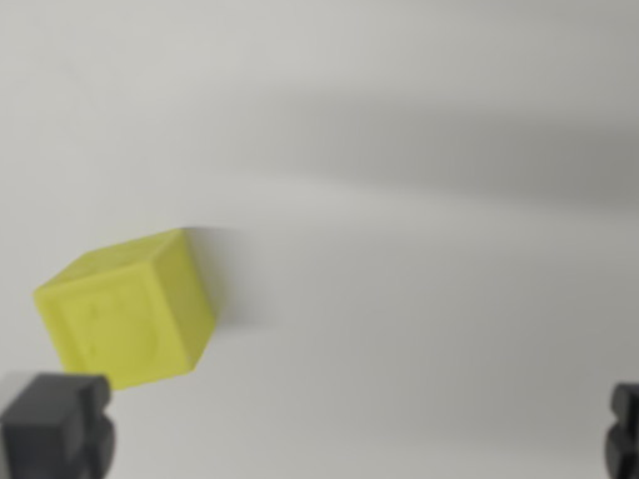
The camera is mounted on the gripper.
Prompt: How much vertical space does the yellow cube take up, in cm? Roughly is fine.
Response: roughly 5 centimeters

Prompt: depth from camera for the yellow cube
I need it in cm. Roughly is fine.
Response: roughly 27 centimeters

